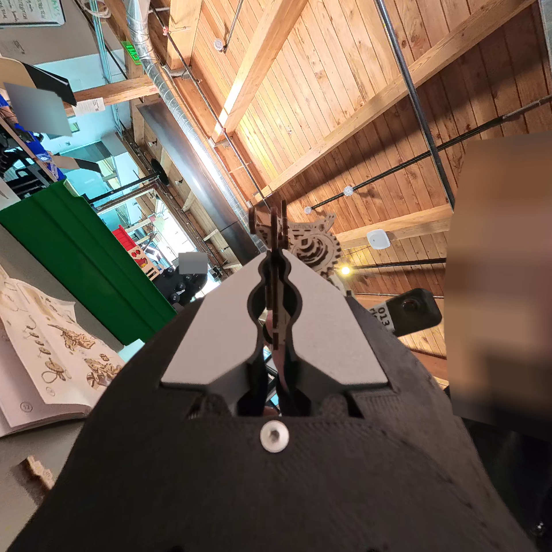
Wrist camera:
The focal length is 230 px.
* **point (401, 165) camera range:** 94.3 in
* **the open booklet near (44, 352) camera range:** 6.2 in
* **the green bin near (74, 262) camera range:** 14.3 in
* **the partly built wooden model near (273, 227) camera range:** 5.2 in
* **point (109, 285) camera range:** 15.3 in
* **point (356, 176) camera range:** 116.5 in
